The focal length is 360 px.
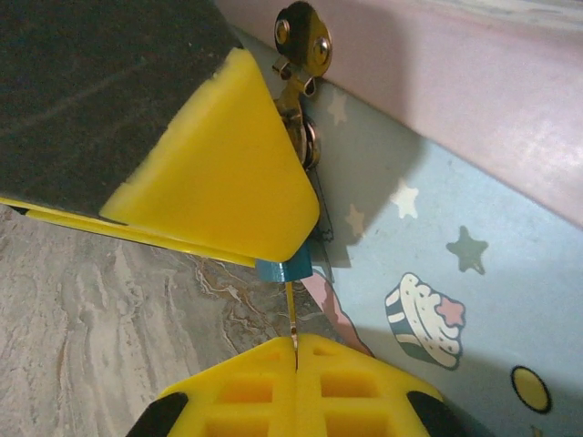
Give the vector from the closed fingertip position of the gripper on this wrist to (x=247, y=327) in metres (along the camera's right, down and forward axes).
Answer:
(-0.021, 0.013, 0.064)

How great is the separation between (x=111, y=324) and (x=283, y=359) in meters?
0.131

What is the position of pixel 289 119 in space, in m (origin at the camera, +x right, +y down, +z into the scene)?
(-0.001, -0.023, 0.084)

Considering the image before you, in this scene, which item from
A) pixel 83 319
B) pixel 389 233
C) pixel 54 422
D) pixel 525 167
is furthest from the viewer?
pixel 83 319

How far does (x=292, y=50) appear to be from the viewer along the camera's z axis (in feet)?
0.253

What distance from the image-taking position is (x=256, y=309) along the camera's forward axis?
0.161 m

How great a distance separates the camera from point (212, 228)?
0.062 meters

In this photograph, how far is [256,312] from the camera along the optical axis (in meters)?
0.161

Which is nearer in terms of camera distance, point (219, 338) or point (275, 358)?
point (275, 358)

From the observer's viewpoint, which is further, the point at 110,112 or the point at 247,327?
the point at 247,327

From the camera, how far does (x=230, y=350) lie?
5.99 inches

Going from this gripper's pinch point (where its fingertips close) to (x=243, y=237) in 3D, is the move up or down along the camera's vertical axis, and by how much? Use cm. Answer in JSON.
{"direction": "up", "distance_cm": 3.2}

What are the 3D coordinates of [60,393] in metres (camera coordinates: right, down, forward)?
(-0.103, 0.077, 0.156)

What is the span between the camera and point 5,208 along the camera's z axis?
0.251 m

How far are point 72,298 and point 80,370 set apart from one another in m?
0.044

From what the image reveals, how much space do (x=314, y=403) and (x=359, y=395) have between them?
0.67 inches

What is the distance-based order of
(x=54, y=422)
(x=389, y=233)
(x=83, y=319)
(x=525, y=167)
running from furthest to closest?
1. (x=83, y=319)
2. (x=54, y=422)
3. (x=389, y=233)
4. (x=525, y=167)

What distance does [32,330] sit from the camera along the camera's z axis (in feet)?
0.590

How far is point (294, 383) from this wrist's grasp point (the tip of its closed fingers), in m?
0.027

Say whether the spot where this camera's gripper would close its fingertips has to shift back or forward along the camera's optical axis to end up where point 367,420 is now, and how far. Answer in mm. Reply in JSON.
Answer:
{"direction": "back", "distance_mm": 34}

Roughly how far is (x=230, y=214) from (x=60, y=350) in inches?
6.26

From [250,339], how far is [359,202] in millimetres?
102

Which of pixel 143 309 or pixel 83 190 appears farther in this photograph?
pixel 143 309

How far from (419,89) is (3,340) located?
22.6 cm

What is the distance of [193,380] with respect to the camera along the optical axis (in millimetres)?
69

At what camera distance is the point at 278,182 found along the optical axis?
7.0 cm

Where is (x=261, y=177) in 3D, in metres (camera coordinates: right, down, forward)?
(-0.006, -0.008, 0.067)
